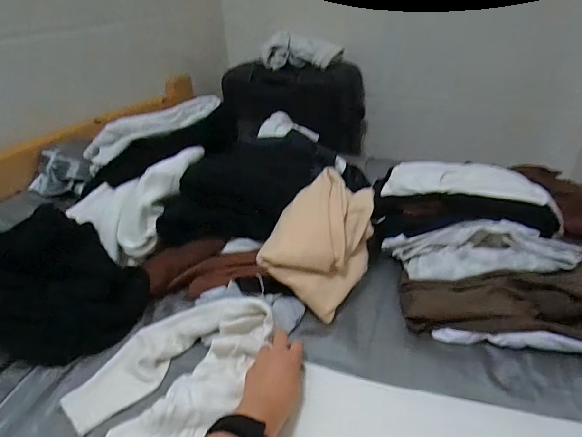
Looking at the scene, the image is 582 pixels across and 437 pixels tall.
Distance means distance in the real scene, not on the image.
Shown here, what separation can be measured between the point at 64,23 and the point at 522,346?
1450 mm

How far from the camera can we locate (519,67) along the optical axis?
1.28m

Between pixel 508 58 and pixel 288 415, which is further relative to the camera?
pixel 508 58

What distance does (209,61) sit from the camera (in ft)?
5.36

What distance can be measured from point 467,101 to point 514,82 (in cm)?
16.4

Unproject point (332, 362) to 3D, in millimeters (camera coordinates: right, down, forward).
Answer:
(60, 210, 552)

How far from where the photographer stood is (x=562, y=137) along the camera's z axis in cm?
123.8

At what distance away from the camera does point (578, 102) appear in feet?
3.90

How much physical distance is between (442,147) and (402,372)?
1191mm

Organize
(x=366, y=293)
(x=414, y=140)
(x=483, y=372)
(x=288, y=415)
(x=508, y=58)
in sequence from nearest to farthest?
(x=288, y=415), (x=483, y=372), (x=366, y=293), (x=508, y=58), (x=414, y=140)

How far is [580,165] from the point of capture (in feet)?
3.99

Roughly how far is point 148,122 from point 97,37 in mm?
683

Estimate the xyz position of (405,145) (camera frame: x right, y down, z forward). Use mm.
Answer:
(488, -312, 1620)

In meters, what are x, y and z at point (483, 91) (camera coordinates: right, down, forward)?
(0.699, -0.461, 1.377)

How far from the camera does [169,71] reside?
5.089 ft

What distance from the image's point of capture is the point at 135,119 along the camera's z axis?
0.86 metres

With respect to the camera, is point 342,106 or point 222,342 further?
point 342,106

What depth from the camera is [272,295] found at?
0.63 metres

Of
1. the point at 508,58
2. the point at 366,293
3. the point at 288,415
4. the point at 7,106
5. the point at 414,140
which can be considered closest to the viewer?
the point at 288,415

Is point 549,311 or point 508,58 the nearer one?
point 549,311

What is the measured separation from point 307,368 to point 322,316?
9.9 cm

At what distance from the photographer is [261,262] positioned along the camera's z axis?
61.5cm

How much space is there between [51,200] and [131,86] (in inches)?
28.89
